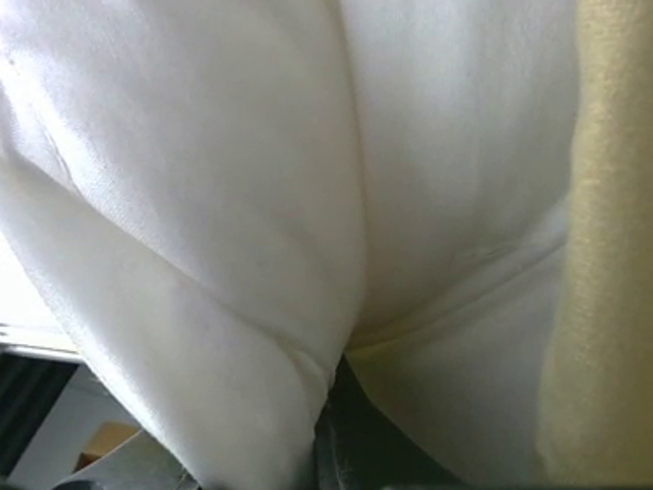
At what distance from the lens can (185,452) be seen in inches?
3.36

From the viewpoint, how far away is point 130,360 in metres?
0.095

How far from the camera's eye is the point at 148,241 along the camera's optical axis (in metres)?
0.103

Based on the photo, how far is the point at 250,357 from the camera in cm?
9.9

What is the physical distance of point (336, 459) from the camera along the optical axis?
8.5cm

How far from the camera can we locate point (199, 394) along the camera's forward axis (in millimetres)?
93

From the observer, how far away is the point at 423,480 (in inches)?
3.14

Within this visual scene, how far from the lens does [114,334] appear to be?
3.81 inches

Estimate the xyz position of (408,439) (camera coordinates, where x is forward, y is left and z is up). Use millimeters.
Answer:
(92, -11, -25)

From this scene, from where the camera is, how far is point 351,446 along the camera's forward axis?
8.9 centimetres
